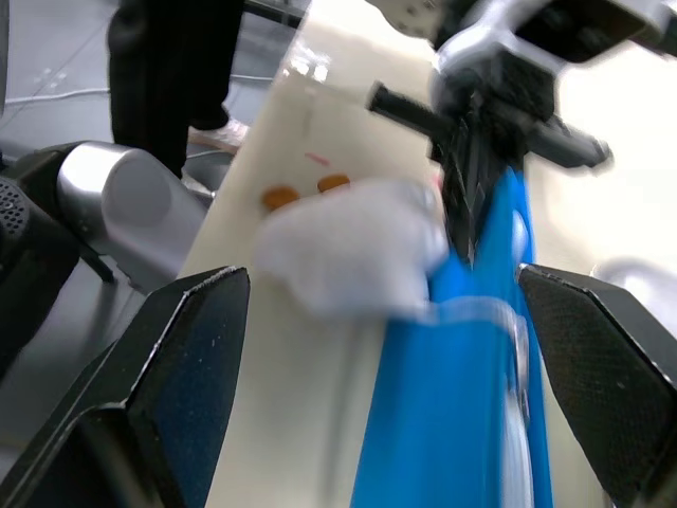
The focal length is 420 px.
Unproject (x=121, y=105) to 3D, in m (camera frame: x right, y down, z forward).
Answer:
(-0.422, -0.284, 0.800)

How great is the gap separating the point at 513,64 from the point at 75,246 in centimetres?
32.7

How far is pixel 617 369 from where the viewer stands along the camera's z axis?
0.065 metres

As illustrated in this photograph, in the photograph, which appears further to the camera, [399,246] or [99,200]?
[99,200]

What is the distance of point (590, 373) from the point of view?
7.2cm

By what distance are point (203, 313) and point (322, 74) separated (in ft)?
0.894

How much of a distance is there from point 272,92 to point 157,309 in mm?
245

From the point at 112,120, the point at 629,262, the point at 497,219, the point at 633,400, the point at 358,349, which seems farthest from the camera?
the point at 112,120

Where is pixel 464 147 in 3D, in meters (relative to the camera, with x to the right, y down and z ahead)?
(0.054, -0.044, 0.178)

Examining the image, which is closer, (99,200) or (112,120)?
(99,200)

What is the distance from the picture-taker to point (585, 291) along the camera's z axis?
0.244 feet

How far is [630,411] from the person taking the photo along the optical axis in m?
0.062

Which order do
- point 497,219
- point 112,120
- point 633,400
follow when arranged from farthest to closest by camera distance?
point 112,120 > point 497,219 > point 633,400

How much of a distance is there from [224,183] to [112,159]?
16.5 cm

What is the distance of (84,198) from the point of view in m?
0.321

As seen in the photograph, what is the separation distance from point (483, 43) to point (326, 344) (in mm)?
151

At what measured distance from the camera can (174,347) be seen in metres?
0.061

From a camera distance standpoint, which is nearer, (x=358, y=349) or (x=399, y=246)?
(x=399, y=246)

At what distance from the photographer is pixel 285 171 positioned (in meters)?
0.247

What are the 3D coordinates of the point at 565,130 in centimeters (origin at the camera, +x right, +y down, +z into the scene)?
(9.9, -5.3, 18.0)

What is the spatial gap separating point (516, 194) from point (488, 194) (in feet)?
0.036

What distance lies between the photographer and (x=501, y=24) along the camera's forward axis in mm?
172

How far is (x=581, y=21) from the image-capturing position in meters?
0.150
